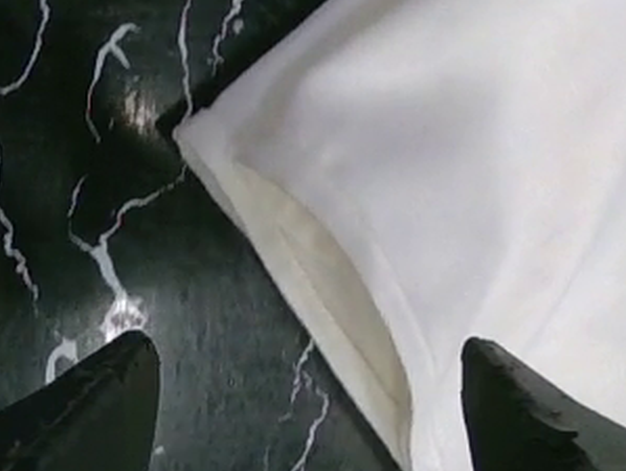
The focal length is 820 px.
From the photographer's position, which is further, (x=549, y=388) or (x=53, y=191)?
(x=53, y=191)

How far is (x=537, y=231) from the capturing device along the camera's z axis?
0.759 ft

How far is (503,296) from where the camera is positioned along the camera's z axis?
23.0 centimetres

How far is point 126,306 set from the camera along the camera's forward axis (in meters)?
0.20

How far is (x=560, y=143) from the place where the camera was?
0.743 ft

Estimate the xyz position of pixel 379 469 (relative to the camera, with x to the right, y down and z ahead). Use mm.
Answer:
(20, 71, 244)

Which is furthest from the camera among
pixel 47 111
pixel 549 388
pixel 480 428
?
pixel 47 111

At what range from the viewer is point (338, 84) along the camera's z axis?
0.20m

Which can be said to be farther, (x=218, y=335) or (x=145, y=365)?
(x=218, y=335)

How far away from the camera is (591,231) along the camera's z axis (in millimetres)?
248

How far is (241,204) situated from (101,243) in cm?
3.5

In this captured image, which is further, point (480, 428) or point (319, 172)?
point (319, 172)

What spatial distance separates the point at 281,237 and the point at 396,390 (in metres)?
0.06

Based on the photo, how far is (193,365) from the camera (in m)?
0.21

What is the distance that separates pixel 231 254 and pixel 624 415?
6.13 inches

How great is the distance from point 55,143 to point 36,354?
0.05m

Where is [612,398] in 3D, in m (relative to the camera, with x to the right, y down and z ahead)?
(0.101, 0.055, 0.273)

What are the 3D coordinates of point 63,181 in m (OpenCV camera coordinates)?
(-0.058, -0.013, 0.190)

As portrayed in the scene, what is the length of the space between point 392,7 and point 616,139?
82 millimetres

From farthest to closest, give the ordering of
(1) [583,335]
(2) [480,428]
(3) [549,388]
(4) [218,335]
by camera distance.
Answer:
1. (1) [583,335]
2. (4) [218,335]
3. (2) [480,428]
4. (3) [549,388]

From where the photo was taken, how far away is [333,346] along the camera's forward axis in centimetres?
22.5

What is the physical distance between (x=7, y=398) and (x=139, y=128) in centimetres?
7.2

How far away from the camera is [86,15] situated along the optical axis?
0.18m
